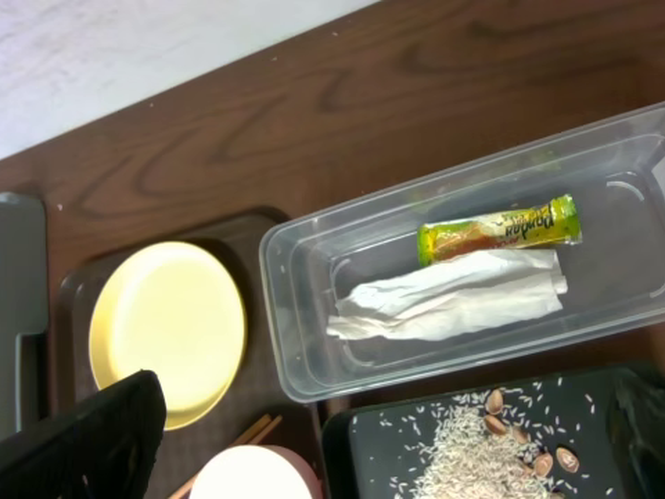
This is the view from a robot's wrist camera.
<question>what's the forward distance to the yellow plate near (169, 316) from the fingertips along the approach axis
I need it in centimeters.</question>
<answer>32.6 centimeters</answer>
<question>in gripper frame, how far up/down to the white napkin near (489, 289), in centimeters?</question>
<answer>10.8 centimeters down</answer>
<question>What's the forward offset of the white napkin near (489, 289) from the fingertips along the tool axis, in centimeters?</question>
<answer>24.2 centimeters</answer>
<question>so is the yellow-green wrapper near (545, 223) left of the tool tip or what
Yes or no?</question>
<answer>no</answer>
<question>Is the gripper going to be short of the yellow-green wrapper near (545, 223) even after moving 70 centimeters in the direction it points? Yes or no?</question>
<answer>no</answer>
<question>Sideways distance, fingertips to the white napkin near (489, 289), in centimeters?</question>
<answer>8.6 centimeters to the right</answer>
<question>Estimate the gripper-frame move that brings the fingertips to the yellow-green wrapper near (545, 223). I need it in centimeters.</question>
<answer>13.2 centimeters to the right, 6.2 centimeters down, 26.8 centimeters forward</answer>
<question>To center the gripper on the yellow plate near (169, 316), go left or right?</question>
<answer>left</answer>
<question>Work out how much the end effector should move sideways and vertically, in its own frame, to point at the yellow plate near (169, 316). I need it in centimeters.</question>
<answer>22.4 centimeters to the left, 19.1 centimeters down</answer>
